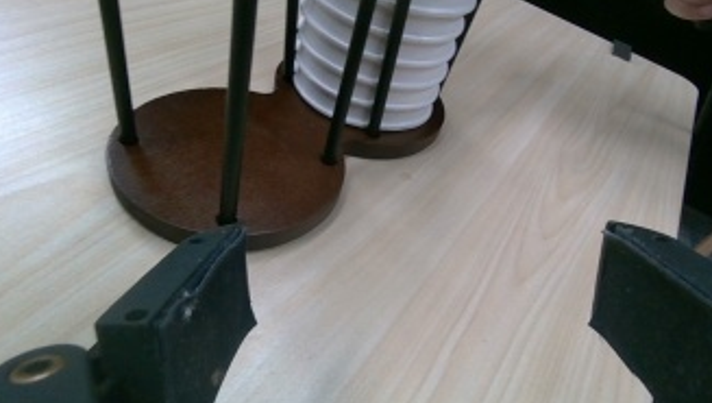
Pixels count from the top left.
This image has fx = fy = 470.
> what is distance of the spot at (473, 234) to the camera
That's 24.2 cm.
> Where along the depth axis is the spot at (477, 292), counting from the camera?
The depth is 21.4 cm.
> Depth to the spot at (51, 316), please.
Close to 16.4 cm.
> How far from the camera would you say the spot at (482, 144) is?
About 30.7 cm.
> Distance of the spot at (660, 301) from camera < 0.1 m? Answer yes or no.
Yes.
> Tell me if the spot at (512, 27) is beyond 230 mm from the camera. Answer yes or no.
Yes.
